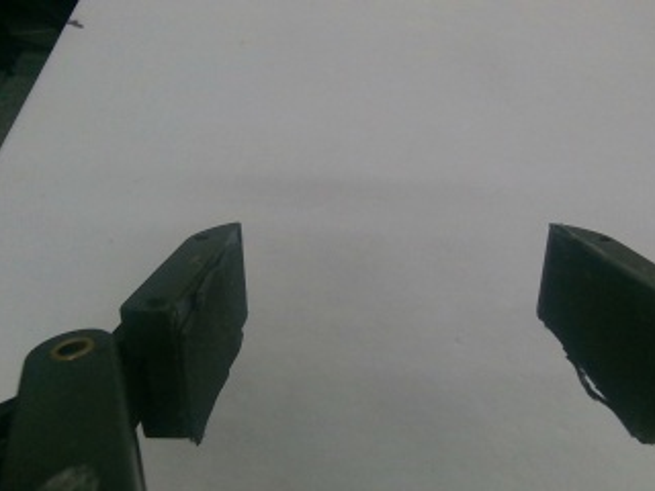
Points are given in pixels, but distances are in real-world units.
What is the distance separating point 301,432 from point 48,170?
0.129 m

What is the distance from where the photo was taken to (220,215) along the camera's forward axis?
15.9cm

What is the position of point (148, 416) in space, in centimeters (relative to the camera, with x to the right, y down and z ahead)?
(-2.8, 2.7, 7.0)

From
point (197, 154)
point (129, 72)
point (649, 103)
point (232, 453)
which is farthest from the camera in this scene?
point (649, 103)

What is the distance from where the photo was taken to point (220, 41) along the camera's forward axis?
215 mm

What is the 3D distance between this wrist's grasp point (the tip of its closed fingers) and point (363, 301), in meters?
0.037

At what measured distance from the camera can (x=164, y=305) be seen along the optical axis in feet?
0.220

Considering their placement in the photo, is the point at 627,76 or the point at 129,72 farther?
the point at 627,76

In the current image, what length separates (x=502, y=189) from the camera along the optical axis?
6.94 inches

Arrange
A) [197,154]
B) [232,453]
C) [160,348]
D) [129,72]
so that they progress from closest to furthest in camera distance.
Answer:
1. [160,348]
2. [232,453]
3. [197,154]
4. [129,72]

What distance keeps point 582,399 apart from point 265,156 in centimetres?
13.8

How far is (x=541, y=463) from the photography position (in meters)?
0.120

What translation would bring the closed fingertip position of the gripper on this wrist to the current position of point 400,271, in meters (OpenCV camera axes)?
(0.010, 0.007, 0.040)

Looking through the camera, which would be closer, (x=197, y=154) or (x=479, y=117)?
(x=197, y=154)

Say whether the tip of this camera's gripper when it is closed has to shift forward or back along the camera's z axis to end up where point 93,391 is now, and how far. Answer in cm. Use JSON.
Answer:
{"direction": "back", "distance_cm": 5.4}

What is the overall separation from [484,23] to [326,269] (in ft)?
0.614

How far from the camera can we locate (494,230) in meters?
0.164

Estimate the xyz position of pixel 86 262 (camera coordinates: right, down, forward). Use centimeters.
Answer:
(-7.7, 0.6, 14.5)

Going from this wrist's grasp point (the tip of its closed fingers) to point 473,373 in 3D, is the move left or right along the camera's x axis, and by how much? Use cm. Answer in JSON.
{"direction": "right", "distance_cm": 2.9}

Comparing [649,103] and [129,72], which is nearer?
[129,72]

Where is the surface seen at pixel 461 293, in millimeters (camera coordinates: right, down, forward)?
(45, 16, 148)

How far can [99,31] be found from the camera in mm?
211

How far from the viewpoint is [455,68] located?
0.220 meters

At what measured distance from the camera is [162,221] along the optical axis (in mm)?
156

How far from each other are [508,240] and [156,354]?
0.439 ft

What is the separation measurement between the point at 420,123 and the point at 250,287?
4.19 inches
